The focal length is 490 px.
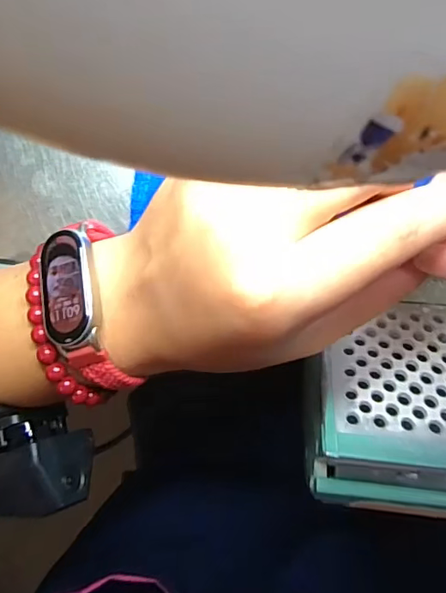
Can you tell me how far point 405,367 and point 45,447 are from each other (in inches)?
6.04

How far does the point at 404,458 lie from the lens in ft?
0.575

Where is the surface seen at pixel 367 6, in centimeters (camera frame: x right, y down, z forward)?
(5.1, -10.3, 16.1)

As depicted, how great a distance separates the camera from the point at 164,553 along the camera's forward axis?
34.9 cm

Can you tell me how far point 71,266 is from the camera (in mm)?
189

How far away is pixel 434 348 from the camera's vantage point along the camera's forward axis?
21.2 centimetres

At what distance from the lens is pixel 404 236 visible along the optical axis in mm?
139

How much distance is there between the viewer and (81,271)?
18.8 centimetres

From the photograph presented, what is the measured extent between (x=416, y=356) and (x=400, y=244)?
0.086 metres

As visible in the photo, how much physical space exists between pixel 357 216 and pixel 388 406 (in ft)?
0.290

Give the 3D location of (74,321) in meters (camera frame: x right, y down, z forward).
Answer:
(-0.054, 0.008, 0.185)

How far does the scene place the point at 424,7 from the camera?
163 millimetres

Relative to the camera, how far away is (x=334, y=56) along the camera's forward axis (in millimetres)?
160

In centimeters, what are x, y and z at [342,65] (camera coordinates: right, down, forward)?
(4.2, -8.0, 16.1)

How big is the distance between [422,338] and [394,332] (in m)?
0.012

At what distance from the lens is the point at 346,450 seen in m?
0.177
